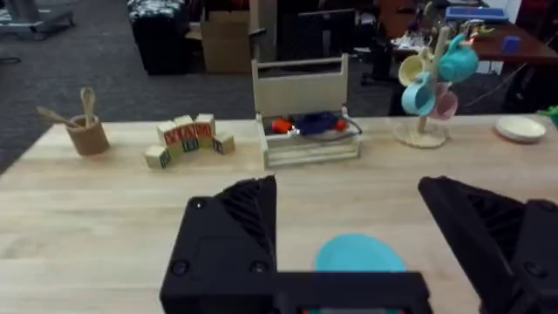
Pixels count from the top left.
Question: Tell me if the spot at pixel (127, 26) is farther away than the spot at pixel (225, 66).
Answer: Yes

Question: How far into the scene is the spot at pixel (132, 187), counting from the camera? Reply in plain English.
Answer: Around 55 centimeters.

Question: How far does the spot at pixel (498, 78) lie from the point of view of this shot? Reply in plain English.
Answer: It's roughly 282 centimeters from the lens.

